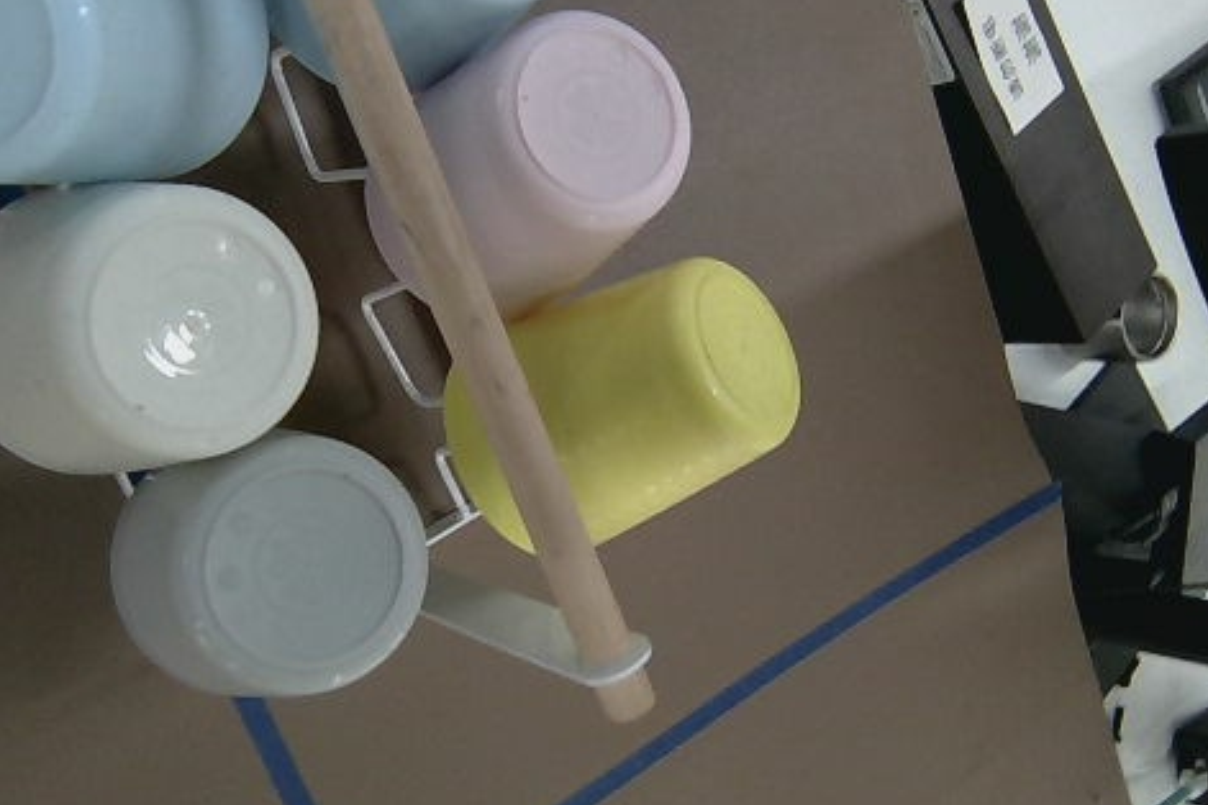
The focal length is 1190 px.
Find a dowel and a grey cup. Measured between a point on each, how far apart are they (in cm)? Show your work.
Dowel: at (439, 267), depth ≈ 25.8 cm
Grey cup: at (265, 567), depth ≈ 25.7 cm
Gap in the image plane ≈ 7.5 cm
Depth gap = 25.8 - 25.7 = 0.1 cm
Total distance = √(gap in the image plane² + depth gap²) = √(7.5² + 0.1²) = 7.5 cm
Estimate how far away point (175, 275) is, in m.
0.241
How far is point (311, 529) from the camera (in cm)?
26.1
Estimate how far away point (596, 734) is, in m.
0.489
